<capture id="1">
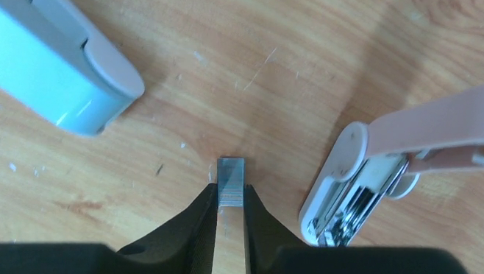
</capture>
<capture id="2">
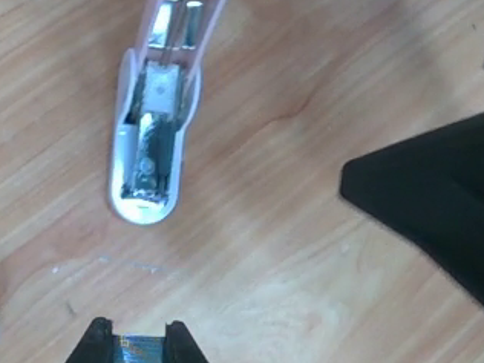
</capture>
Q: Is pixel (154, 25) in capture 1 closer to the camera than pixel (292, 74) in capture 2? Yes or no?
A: yes
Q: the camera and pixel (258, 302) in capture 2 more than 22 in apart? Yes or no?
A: no
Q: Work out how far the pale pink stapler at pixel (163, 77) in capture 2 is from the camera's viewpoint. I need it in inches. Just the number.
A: 10.0
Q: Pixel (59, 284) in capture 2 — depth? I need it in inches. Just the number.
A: 10.0
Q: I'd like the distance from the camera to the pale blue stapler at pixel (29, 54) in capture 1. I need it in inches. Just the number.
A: 3.7
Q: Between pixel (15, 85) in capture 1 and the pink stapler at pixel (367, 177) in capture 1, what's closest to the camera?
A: pixel (15, 85) in capture 1
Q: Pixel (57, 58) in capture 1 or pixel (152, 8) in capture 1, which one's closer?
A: pixel (57, 58) in capture 1
